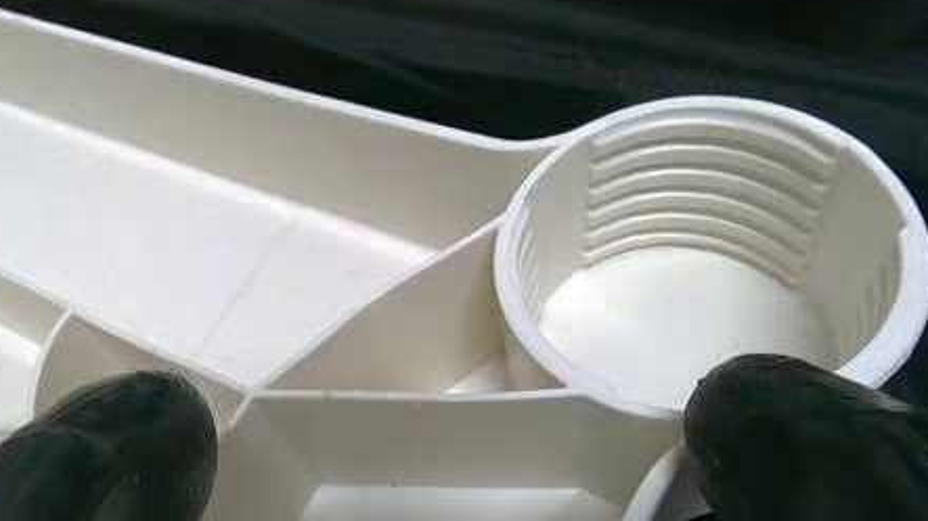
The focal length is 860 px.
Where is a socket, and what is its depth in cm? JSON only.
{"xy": [706, 285], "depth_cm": 13.8}
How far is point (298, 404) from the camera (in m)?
0.129
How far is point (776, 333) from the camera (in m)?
0.131
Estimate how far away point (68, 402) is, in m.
0.085
